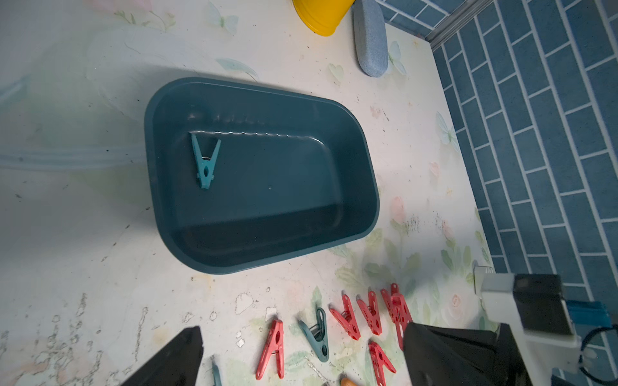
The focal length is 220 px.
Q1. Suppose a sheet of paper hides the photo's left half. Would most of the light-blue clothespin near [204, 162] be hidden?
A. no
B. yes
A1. B

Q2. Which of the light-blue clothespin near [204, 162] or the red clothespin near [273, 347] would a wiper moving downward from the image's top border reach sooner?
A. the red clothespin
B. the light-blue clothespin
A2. B

